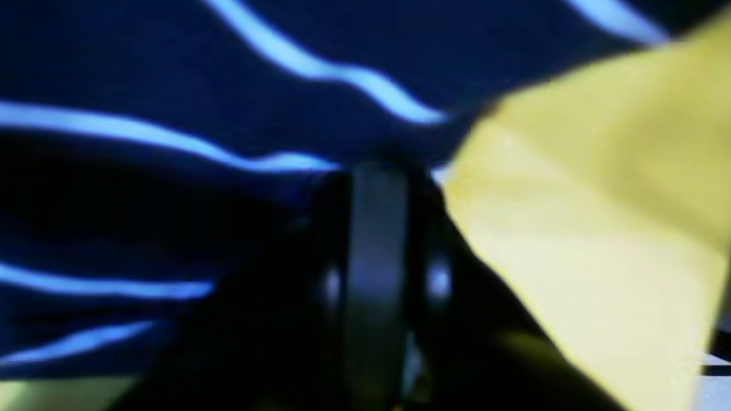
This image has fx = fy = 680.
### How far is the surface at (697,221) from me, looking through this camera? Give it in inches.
roughly 6.1 inches

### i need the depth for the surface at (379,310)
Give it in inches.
roughly 3.7 inches

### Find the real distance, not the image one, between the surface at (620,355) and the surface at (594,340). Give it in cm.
roughly 0.8 centimetres

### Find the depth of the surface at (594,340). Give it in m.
roughly 0.145 metres

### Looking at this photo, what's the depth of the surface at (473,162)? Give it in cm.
roughly 13.6 centimetres

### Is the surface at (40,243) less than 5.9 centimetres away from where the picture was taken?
no

